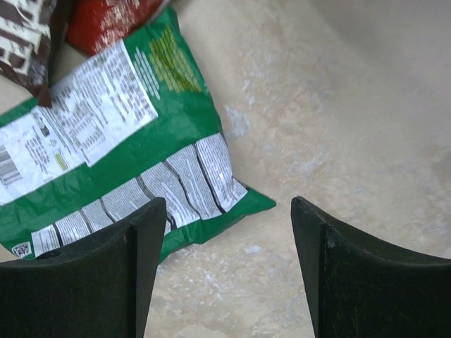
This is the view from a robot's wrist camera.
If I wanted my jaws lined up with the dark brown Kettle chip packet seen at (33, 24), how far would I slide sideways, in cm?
left by 15.4
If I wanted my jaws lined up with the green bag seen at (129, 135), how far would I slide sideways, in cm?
left by 8.1
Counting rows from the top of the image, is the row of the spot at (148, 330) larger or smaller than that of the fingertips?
larger
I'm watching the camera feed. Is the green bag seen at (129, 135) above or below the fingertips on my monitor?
above
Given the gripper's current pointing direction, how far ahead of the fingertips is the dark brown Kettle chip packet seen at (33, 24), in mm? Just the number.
145
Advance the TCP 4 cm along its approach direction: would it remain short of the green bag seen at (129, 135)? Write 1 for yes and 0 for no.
1
